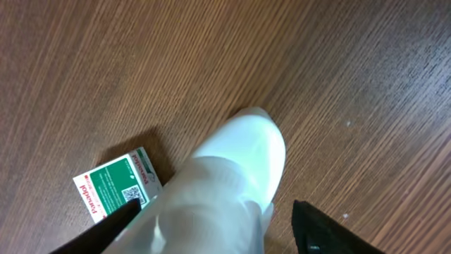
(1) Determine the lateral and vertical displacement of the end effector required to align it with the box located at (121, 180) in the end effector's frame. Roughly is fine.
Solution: Left: 7 centimetres / down: 3 centimetres
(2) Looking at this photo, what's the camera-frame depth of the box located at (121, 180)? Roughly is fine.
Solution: 16 centimetres
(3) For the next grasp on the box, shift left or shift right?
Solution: Left
